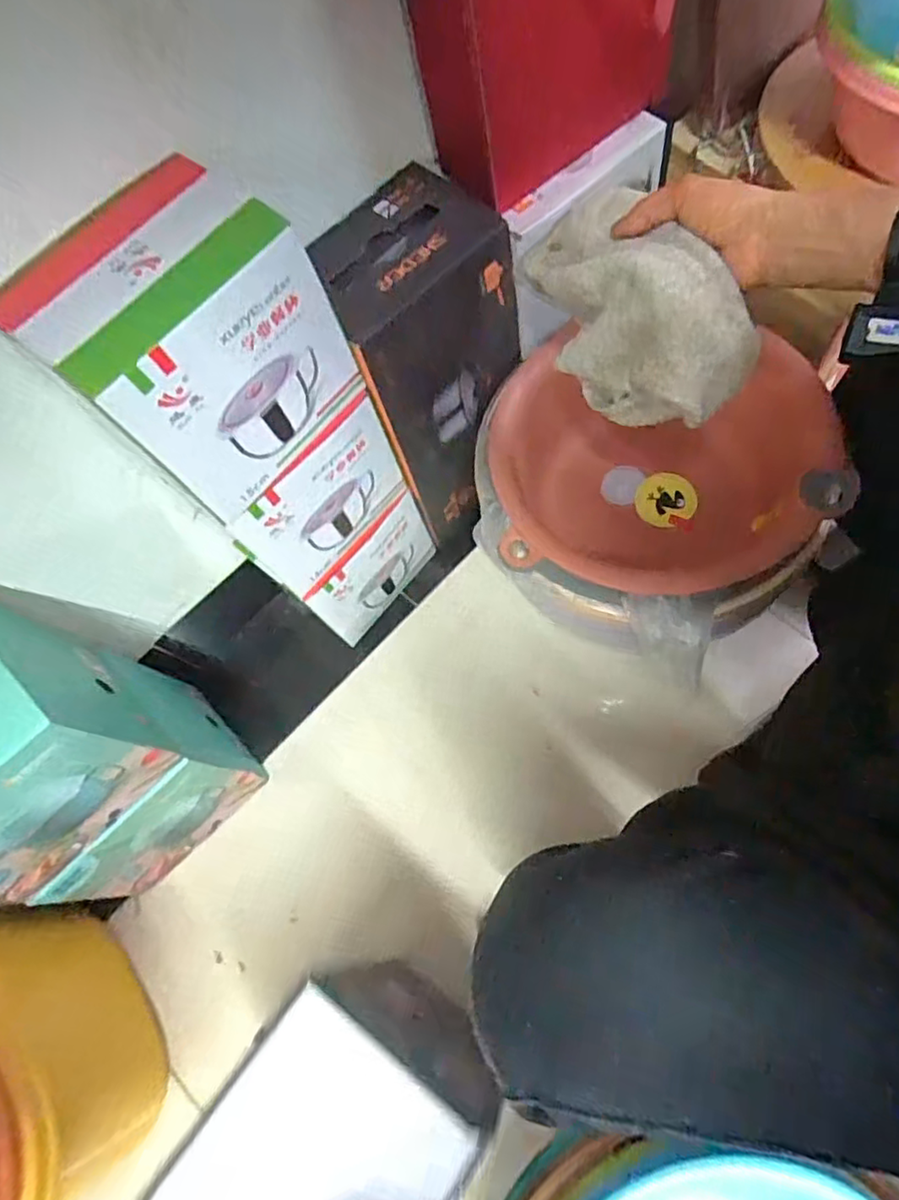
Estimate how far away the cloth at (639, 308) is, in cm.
48.6
